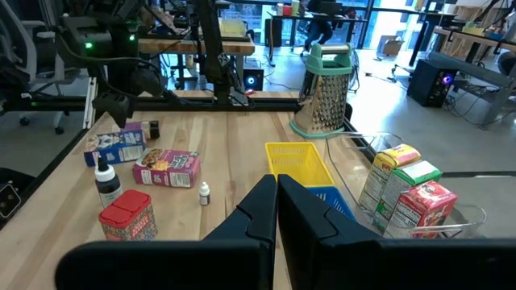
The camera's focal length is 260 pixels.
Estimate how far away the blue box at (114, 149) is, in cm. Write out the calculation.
Physical size ≈ 6.9 cm
Opposite edges: (113, 133), (116, 163)
Size in pixels = √((116 - 113)² + (163 - 133)²) = 30 px
Distance from the camera = focal length · physical size / size in pixels = 260 · 6.9 / 30 = 59.8 cm
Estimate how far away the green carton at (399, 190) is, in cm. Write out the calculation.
Physical size ≈ 12.2 cm
Opposite edges: (375, 214), (429, 162)
Size in pixels = √((429 - 375)² + (214 - 162)²) = 75 px
Distance from the camera = focal length · physical size / size in pixels = 260 · 12.2 / 75 = 42.3 cm
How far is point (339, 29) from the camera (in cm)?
417.6
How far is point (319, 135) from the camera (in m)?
0.737
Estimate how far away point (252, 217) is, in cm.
6.9
